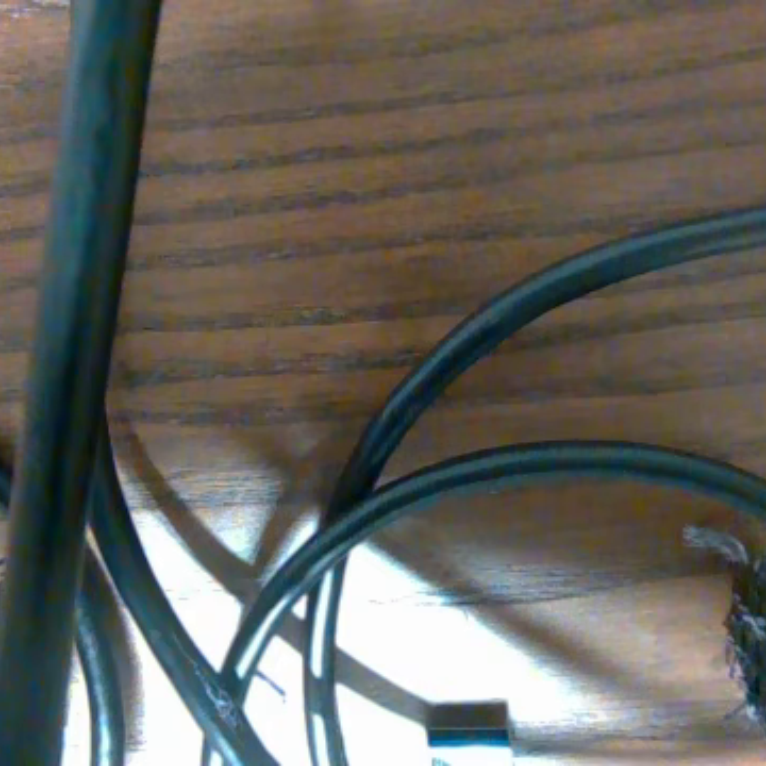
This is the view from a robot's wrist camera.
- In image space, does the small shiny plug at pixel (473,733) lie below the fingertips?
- Yes.
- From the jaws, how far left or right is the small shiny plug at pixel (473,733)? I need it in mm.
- Right by 14 mm.
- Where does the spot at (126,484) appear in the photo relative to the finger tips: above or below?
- Above.
